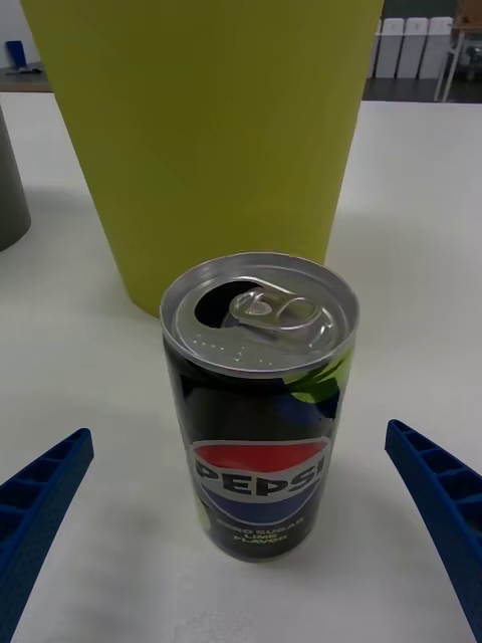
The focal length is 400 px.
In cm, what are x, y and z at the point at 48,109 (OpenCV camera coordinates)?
(-40.4, -46.3, 83.8)

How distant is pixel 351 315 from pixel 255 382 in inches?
1.29

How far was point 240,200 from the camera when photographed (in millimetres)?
201

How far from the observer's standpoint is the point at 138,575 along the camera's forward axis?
14.2 centimetres

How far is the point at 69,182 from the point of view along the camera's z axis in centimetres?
48.5

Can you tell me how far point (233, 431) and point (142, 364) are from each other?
0.478 feet

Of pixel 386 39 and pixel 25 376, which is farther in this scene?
pixel 386 39

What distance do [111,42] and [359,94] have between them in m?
0.128

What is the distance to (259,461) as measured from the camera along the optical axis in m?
0.105

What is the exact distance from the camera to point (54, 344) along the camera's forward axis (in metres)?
0.249

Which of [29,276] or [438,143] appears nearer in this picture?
[29,276]

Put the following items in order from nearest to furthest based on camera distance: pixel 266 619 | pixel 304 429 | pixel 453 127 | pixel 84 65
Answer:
pixel 304 429 → pixel 266 619 → pixel 84 65 → pixel 453 127

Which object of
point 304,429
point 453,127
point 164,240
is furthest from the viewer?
point 453,127

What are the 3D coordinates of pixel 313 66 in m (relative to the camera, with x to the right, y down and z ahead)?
(0.033, -0.112, 0.169)

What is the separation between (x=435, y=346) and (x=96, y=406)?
0.647 feet

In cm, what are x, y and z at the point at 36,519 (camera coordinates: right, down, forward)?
(-4.9, 4.8, 9.6)

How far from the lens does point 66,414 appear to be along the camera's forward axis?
203mm

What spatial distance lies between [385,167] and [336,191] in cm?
28.9

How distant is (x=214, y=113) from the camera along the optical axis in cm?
17.0

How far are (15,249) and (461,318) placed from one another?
36.3 centimetres

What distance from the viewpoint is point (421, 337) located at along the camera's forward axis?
0.243 meters

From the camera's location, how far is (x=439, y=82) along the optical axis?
3438 millimetres

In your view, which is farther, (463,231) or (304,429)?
(463,231)
